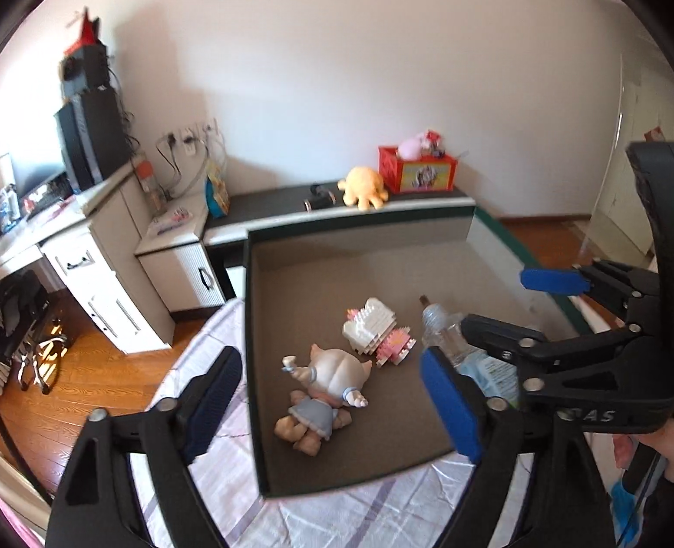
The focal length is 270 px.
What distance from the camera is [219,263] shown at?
3.255 feet

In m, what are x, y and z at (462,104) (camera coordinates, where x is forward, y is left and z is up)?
(1.102, -0.674, 0.902)

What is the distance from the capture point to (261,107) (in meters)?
0.953

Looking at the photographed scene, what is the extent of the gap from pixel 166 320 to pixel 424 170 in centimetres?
135.1

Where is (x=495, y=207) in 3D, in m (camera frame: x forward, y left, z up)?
(1.620, -1.130, 0.476)

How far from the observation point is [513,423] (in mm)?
57

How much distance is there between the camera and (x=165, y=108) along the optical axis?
0.812m

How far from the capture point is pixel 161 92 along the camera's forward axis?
757mm

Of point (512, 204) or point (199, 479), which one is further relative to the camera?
point (512, 204)

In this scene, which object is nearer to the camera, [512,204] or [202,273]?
[202,273]

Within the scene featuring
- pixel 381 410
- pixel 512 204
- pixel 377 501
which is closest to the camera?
pixel 377 501

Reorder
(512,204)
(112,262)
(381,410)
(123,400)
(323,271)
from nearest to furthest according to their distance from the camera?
(381,410)
(323,271)
(112,262)
(123,400)
(512,204)

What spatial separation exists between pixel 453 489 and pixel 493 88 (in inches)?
67.46

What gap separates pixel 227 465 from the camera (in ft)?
0.471

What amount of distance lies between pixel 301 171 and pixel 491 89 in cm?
119.0

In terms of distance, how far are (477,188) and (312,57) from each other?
48.59 inches

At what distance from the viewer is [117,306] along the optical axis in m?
0.770

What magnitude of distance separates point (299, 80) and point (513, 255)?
1095mm

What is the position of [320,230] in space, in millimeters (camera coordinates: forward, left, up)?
(279, 18, 46)

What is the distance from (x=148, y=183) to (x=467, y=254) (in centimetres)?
119.0

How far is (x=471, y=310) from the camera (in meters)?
0.245

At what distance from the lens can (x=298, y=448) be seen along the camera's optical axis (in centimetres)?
13.9

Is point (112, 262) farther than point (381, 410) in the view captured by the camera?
Yes
